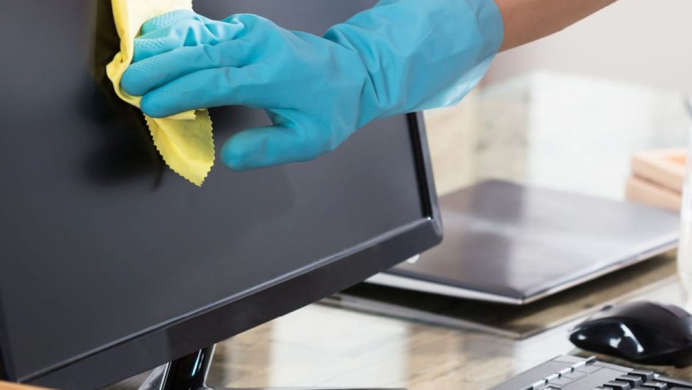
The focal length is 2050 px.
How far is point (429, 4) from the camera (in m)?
1.384
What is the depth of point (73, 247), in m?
1.218
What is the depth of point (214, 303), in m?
1.315
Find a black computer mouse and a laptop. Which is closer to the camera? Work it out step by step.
Black computer mouse: at (645, 335), depth ≈ 148.2 cm
Laptop: at (530, 243), depth ≈ 172.8 cm
Comparison: 148.2 < 172.8
Closer: black computer mouse
